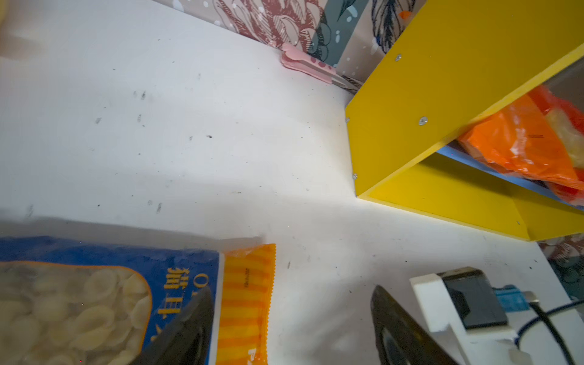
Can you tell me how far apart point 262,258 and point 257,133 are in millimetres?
181

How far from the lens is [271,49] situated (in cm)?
43.9

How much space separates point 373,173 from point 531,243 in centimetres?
51.7

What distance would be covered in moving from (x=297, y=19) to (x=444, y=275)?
49.9 centimetres

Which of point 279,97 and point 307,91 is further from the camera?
point 307,91

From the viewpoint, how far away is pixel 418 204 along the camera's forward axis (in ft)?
1.238

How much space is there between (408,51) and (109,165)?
409 mm

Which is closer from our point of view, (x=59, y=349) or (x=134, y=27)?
(x=59, y=349)

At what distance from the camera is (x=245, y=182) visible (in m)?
0.275

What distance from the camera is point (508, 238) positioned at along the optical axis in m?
0.470

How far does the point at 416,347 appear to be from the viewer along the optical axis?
6.2cm

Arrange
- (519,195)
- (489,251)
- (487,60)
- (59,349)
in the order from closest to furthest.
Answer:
(59,349), (487,60), (489,251), (519,195)

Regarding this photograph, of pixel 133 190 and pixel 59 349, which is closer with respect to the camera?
pixel 59 349

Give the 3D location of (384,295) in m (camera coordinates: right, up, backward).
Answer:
(0.039, -0.045, -0.085)

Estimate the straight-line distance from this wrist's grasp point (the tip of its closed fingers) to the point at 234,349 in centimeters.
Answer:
10.6

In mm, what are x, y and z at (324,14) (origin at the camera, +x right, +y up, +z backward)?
(73, 331, -445)

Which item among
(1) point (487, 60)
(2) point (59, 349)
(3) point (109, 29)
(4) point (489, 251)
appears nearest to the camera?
(2) point (59, 349)

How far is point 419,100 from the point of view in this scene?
0.262m

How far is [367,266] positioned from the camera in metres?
0.290

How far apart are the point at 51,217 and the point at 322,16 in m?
0.531

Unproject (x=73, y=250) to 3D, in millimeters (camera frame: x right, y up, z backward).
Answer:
(-157, -49, -148)

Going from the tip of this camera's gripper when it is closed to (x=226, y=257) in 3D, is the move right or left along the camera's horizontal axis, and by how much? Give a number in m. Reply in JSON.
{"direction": "left", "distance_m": 0.060}

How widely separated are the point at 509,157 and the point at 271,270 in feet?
0.896

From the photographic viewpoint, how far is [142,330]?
138 mm

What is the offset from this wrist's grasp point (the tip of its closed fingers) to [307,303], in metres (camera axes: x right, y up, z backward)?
(0.021, -0.085, -0.144)

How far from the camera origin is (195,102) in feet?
0.995

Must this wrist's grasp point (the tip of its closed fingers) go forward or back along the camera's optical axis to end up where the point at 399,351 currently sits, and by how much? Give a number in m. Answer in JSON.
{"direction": "back", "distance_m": 0.020}
